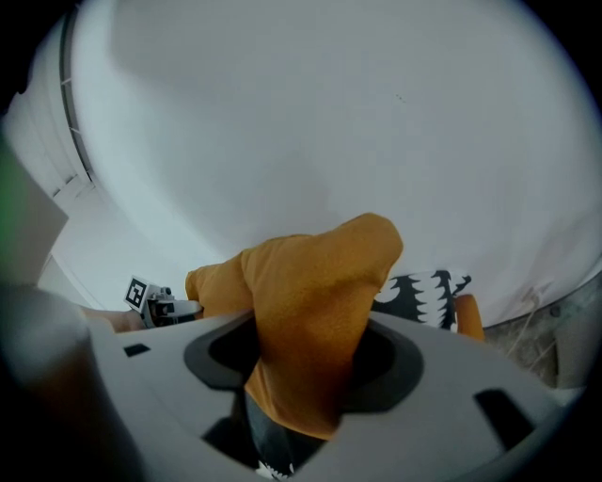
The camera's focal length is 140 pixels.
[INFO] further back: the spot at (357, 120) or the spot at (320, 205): spot at (320, 205)
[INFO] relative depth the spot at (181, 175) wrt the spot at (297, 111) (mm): 105
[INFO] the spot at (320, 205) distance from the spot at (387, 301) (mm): 187
